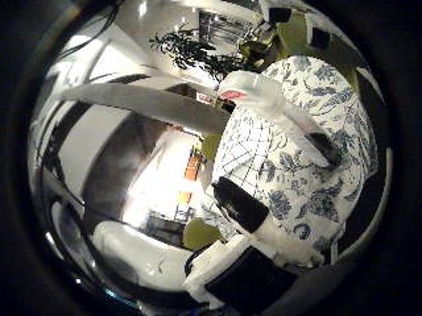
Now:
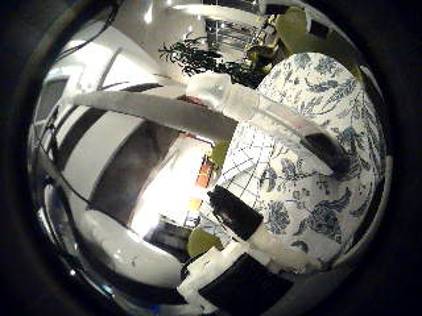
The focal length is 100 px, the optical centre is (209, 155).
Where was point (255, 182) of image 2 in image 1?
[253, 173]
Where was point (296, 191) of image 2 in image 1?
[294, 181]
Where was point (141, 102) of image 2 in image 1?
[130, 94]
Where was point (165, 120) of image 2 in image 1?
[155, 113]
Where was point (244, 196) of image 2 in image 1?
[244, 187]
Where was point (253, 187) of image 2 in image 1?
[252, 178]
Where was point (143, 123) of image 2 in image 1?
[130, 115]
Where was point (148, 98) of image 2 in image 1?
[136, 90]
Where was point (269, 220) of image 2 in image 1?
[270, 208]
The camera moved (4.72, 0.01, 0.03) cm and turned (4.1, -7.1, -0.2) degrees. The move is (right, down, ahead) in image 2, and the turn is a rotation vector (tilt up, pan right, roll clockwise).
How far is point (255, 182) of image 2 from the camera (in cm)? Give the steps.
Match in image 1: (253, 173)
Lens distortion: small
Without the rotation = (253, 173) rotated by (-4.1, 7.1, 0.2) degrees = (270, 182)
Parallax in x = 270 - 255 = 15 px
Pixels from centre = 270 - 209 = 61 px
Depth = (focal length · move right - pixels from centre · move ahead) / parallax = (100 · 4.72 - 61 · 0.03) / 15 = (472 - 1.83) / 15 = 470.17 / 15 = 31.3 cm
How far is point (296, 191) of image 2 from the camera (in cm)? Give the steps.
Match in image 1: (294, 181)
Lens distortion: too large to triangulate
Depth ≈ 16.2 cm
